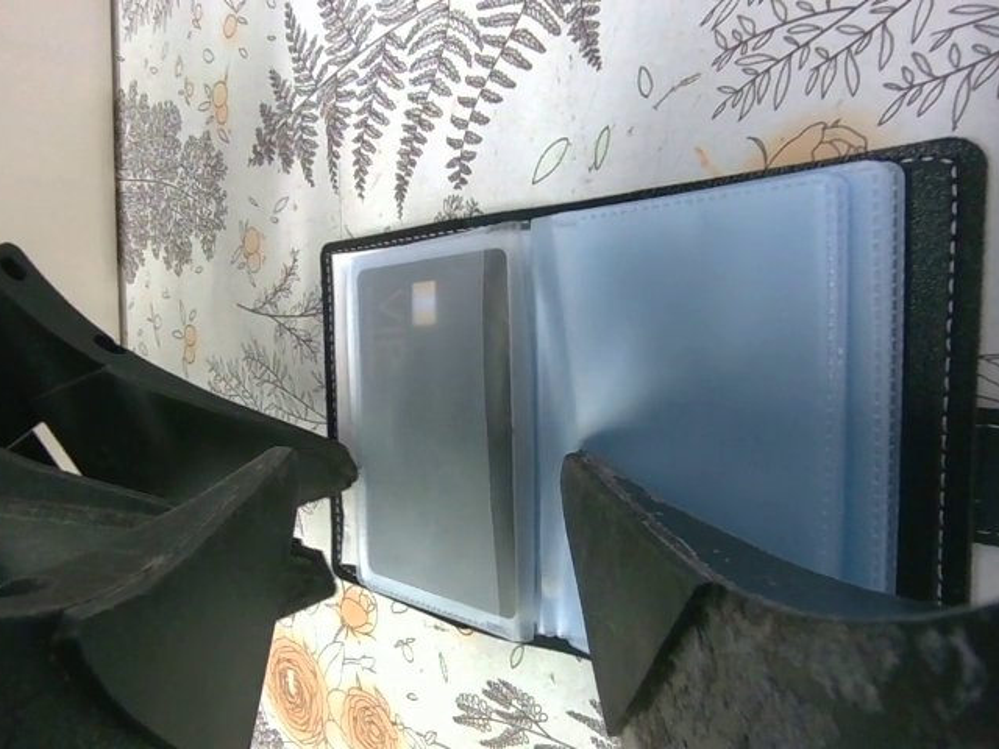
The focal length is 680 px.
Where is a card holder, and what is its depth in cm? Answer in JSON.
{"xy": [721, 308], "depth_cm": 12.0}
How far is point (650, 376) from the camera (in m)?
0.131
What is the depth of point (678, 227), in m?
0.125
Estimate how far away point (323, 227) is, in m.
0.216
